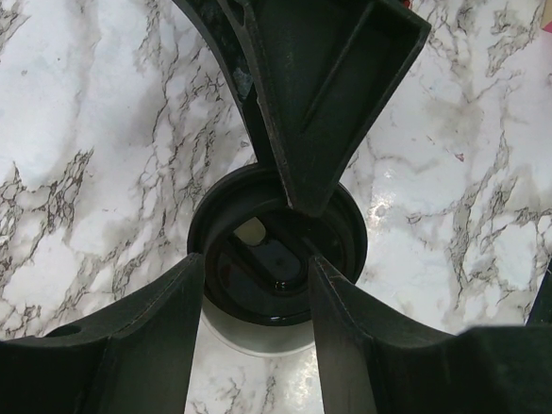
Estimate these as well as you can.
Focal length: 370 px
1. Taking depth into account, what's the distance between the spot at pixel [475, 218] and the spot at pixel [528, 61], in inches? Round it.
6 in
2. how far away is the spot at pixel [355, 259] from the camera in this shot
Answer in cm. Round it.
18 cm
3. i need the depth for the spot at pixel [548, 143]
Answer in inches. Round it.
13 in
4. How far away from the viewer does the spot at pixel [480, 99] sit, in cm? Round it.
33 cm
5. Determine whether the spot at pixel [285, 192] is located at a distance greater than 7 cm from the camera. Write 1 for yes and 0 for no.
1
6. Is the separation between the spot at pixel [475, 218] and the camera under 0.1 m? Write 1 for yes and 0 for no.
0
